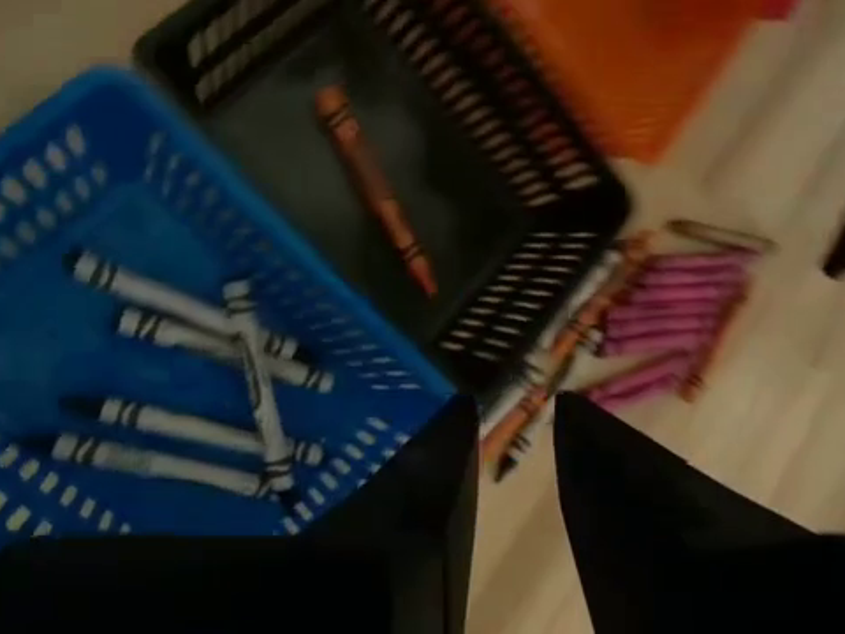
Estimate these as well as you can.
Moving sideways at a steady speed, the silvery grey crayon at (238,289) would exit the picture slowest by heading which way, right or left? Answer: right
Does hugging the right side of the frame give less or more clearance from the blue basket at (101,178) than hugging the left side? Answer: more
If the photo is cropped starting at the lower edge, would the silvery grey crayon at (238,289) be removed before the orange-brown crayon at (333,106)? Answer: yes
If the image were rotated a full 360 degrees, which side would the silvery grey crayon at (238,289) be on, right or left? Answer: left
